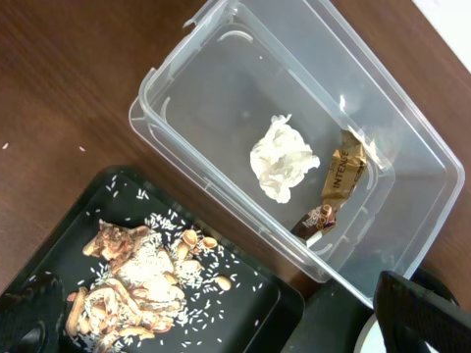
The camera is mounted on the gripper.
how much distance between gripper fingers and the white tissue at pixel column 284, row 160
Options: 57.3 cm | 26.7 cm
26.7 cm

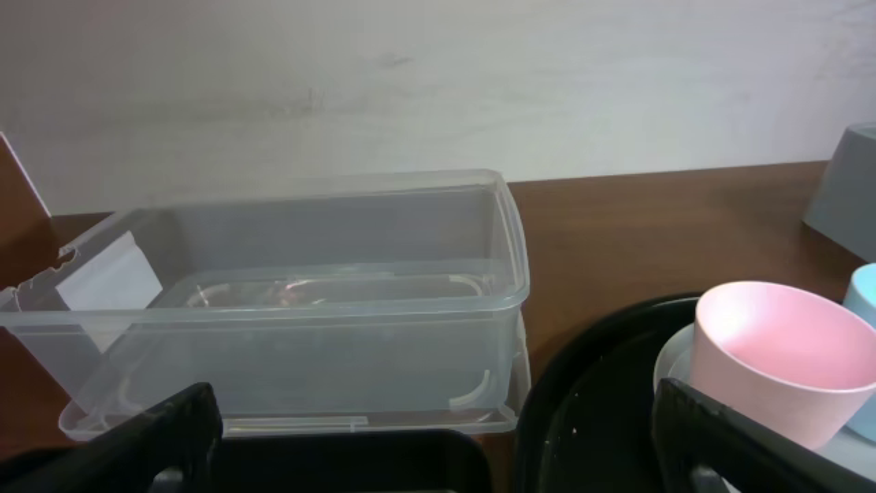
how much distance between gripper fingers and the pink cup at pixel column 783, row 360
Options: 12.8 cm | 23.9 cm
23.9 cm

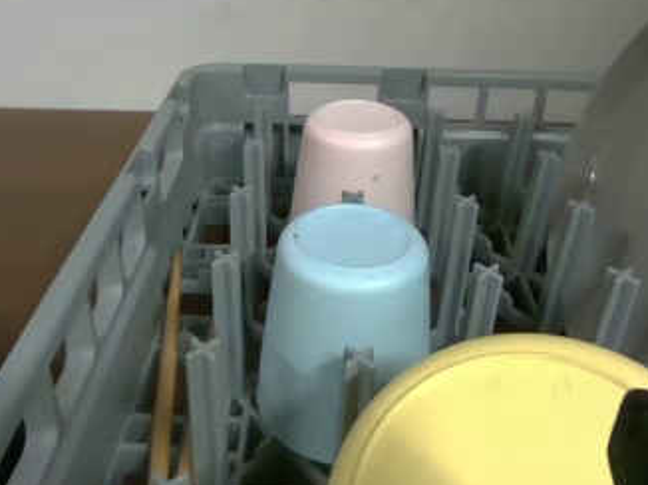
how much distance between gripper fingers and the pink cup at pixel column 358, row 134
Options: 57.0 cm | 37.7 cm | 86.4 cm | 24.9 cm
24.9 cm

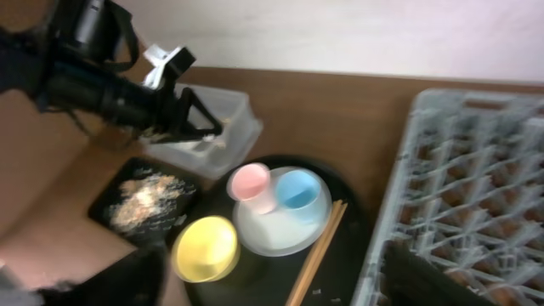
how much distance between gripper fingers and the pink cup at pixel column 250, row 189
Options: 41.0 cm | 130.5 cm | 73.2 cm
41.0 cm

